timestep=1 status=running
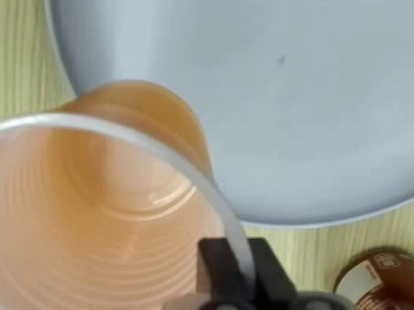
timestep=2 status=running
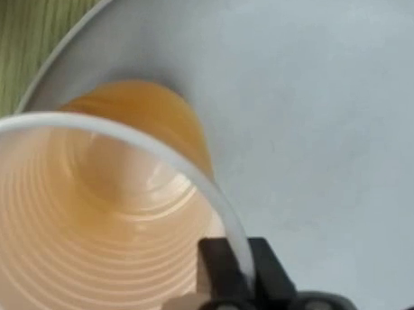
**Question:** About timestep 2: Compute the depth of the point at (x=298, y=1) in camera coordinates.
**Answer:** Roughly 272 mm from the viewpoint.

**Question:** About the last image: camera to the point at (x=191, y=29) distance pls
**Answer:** Maybe 270 mm.

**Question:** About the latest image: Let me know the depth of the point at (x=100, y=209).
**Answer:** The depth is 256 mm.

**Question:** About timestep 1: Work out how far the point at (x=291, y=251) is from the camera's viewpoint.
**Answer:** Depth: 404 mm.

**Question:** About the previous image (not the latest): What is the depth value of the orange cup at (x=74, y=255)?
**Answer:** Somewhere near 224 mm.

